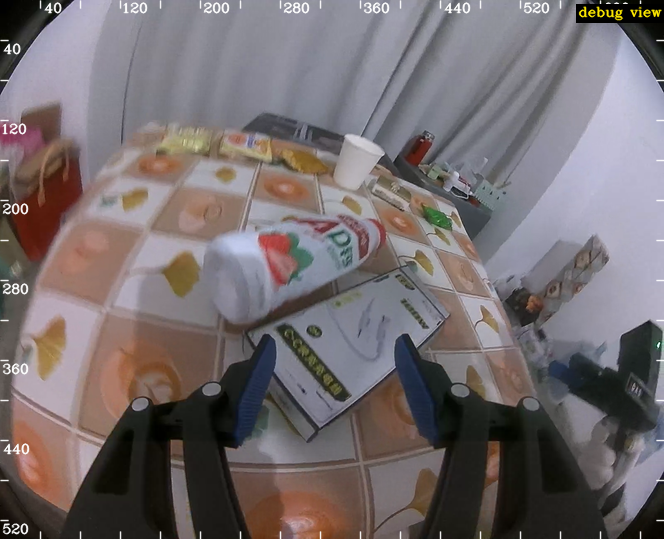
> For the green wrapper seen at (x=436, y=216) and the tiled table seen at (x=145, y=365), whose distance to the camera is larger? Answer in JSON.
{"result": "green wrapper"}
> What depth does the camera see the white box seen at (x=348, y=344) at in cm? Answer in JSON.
{"result_cm": 17.9}
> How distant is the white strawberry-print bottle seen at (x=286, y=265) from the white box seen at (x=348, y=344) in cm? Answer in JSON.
{"result_cm": 7.1}
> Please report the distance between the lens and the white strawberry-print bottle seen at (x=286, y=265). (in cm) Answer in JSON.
{"result_cm": 17.0}
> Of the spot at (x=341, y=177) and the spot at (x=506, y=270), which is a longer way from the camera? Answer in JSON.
{"result": "spot at (x=506, y=270)"}
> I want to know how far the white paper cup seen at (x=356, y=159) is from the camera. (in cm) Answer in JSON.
{"result_cm": 38.8}
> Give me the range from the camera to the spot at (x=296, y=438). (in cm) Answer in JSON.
{"result_cm": 14.7}
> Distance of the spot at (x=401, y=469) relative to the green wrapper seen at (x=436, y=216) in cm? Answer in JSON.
{"result_cm": 45.5}
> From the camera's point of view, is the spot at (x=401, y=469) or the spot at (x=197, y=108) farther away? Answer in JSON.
{"result": "spot at (x=197, y=108)"}
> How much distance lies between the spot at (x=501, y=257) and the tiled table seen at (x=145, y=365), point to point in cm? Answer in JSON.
{"result_cm": 167.5}
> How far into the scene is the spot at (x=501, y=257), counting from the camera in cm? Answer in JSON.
{"result_cm": 131.8}
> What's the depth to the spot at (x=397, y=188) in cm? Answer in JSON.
{"result_cm": 45.5}
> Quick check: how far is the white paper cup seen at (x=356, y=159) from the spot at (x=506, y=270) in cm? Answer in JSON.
{"result_cm": 155.6}
